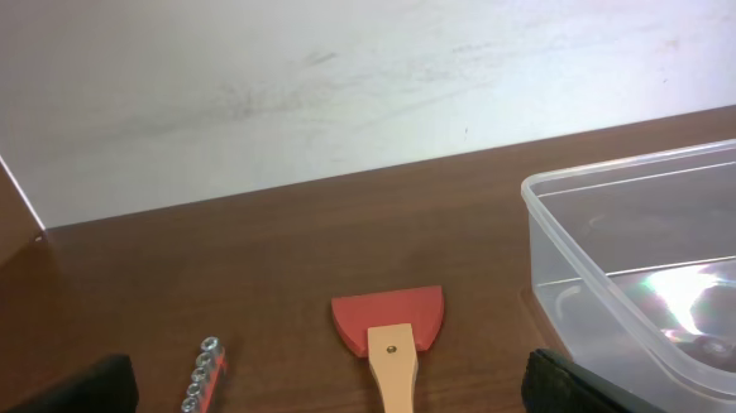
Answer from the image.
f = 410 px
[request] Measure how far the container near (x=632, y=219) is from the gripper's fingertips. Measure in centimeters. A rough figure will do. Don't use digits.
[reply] thirty-one centimetres
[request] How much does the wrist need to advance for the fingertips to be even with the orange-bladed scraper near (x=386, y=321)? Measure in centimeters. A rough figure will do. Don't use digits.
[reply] nineteen centimetres
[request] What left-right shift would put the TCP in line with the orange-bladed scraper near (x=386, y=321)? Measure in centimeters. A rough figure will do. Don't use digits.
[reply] four centimetres right
